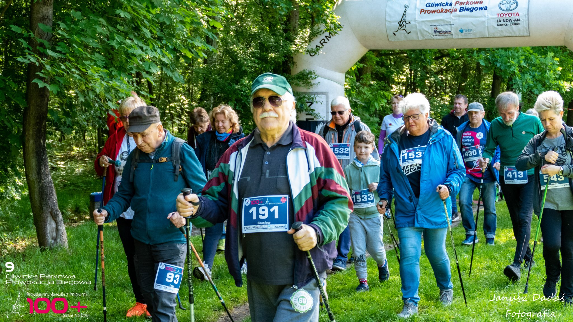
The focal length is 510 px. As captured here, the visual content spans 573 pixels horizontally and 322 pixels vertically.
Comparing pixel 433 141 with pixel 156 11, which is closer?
pixel 433 141

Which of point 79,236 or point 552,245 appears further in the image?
point 79,236

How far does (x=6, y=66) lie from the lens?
24.8ft

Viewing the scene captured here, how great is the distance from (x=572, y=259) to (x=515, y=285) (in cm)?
94

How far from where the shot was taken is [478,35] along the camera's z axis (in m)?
9.40

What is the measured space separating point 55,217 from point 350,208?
19.7ft

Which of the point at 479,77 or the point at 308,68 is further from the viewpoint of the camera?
the point at 479,77

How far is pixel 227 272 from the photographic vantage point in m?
6.58

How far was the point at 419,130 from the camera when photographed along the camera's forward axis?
15.9 feet

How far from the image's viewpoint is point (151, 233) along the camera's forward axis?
416 cm

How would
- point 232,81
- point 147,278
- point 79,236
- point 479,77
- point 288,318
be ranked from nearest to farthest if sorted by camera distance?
point 288,318 → point 147,278 → point 79,236 → point 232,81 → point 479,77

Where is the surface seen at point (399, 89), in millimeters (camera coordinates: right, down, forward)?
(4460, -2805, 20172)

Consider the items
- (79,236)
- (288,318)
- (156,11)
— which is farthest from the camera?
(79,236)

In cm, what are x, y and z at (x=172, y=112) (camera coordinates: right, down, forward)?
(-372, -160, 1675)

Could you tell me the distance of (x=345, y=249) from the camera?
686 cm

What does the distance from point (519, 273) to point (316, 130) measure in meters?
3.56

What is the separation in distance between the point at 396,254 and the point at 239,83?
5.24 m

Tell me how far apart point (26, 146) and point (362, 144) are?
15.6 ft

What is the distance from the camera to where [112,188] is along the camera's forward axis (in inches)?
217

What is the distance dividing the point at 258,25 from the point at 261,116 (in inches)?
324

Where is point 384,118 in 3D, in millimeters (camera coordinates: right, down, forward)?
(1805, -790, 9469)

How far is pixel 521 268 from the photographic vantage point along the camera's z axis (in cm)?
621

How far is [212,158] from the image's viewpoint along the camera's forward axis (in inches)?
271
